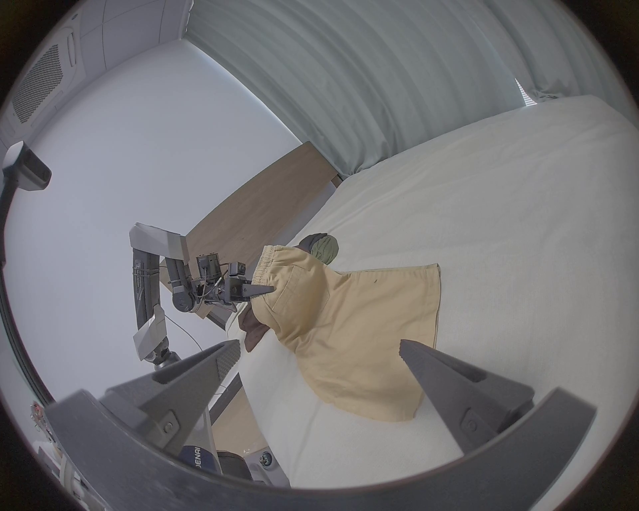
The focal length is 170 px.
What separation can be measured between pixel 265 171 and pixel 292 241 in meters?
0.558

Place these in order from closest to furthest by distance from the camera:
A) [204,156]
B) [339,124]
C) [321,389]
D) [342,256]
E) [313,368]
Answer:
[321,389] < [313,368] < [342,256] < [204,156] < [339,124]

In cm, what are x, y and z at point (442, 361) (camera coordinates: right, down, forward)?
(5.2, 4.4, 5.5)

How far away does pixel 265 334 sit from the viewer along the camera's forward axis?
1.679 ft

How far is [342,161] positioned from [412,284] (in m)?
1.355

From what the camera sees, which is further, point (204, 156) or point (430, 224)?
point (204, 156)

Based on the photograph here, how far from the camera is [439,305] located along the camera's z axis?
226mm

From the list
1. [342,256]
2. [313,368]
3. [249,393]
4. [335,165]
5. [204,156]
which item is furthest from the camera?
[335,165]

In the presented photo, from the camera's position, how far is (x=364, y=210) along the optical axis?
26.63 inches

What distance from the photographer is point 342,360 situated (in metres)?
0.279

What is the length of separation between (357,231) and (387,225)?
12.1cm

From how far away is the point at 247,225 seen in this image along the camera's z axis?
1028 mm

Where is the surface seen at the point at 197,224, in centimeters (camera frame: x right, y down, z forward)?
(-71.1, -18.5, 87.8)

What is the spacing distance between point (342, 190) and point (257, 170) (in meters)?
0.636

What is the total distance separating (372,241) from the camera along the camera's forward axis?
1.588ft

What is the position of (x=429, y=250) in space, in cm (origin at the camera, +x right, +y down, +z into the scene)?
(22.6, -1.3, 31.3)

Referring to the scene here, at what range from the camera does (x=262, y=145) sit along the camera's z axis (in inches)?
45.57

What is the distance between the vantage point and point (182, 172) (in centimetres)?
85.9

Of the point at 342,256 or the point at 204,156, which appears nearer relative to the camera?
the point at 342,256

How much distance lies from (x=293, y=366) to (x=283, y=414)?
0.105 meters

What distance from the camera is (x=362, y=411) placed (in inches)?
7.32

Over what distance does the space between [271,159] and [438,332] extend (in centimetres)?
141.4

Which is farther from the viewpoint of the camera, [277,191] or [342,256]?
[277,191]
